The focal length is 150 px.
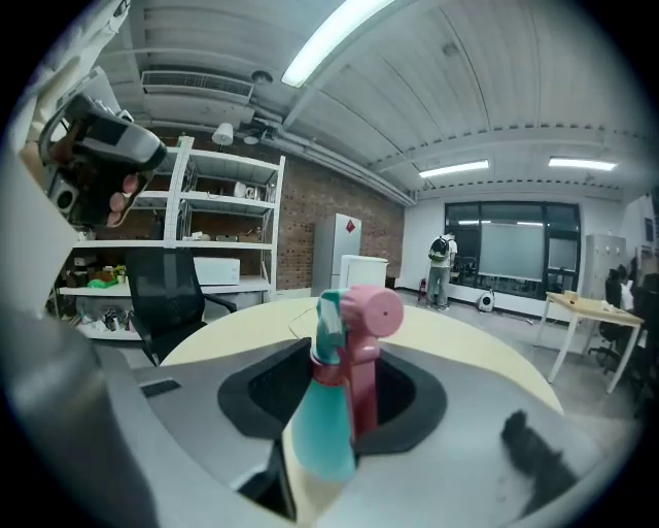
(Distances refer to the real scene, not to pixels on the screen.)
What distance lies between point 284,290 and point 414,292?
3.798 m

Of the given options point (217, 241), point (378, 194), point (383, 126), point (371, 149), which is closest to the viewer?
point (217, 241)

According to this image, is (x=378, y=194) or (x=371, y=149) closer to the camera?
(x=371, y=149)

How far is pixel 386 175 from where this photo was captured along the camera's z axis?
340.3 centimetres

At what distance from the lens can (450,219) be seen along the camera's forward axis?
367.5cm

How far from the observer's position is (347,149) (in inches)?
101.80

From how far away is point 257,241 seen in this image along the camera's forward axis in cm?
165.0

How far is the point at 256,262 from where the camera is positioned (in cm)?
213.5

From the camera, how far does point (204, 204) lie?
4.398 feet

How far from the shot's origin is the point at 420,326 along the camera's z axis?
0.550m

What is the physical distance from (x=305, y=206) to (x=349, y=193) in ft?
3.675

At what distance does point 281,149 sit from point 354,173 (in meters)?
1.411

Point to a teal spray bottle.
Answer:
[321,434]

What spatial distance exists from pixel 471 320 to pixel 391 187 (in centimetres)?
325.3

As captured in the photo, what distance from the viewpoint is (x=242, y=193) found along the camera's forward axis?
1536mm

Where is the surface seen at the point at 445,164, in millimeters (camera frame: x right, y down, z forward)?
(2331, -2046, 2495)

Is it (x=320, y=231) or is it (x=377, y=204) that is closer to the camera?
(x=320, y=231)

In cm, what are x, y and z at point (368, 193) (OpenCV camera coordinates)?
(83.5, -165.2, 346.1)
